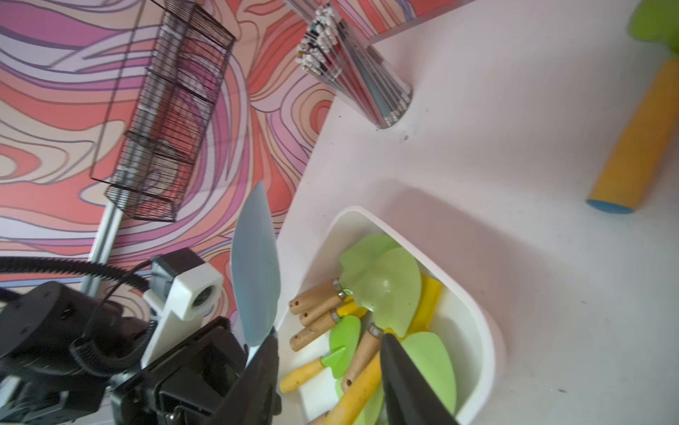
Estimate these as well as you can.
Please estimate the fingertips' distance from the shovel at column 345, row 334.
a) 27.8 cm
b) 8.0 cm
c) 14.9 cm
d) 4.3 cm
a)

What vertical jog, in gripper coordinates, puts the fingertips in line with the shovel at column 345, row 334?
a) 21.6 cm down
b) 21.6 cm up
a)

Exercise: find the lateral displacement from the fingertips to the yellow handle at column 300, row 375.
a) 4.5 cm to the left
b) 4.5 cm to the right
a)

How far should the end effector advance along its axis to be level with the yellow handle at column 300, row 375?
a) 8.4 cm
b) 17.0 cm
b)

